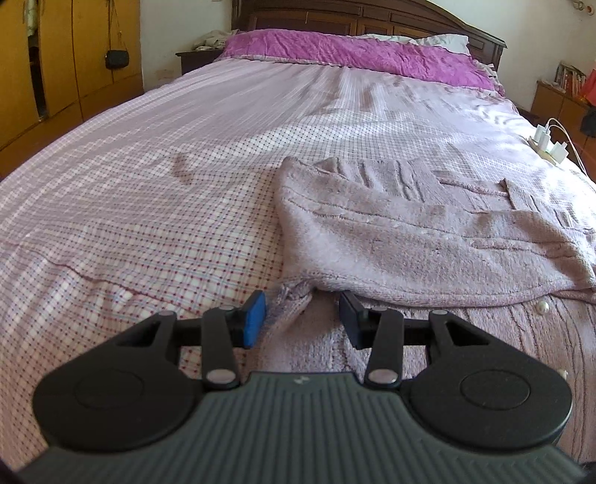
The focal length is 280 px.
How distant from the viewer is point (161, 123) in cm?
44.2

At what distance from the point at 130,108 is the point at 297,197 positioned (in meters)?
0.55

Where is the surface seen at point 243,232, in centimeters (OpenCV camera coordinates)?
(-4.9, 0.2, 22.5)

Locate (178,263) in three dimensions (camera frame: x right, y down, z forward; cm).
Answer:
(-9.2, 2.4, 19.0)

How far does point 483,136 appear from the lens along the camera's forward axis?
0.58 metres

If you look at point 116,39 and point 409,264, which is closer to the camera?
point 409,264

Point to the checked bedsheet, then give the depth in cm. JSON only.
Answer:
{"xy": [149, 209], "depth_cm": 24.4}

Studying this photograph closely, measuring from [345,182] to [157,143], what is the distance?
0.951ft

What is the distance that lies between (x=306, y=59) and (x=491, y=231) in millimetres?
1360

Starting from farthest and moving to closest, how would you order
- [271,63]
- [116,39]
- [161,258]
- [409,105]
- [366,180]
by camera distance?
[116,39] → [271,63] → [409,105] → [366,180] → [161,258]

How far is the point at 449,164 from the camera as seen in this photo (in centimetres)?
38.6

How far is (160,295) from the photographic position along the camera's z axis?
0.540ft

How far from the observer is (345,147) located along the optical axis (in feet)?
1.30

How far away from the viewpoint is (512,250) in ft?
0.74

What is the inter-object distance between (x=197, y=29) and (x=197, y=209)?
91.20 inches

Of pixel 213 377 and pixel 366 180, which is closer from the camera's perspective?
pixel 213 377

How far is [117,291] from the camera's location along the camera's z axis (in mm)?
162

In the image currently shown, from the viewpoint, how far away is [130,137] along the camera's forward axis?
0.39m
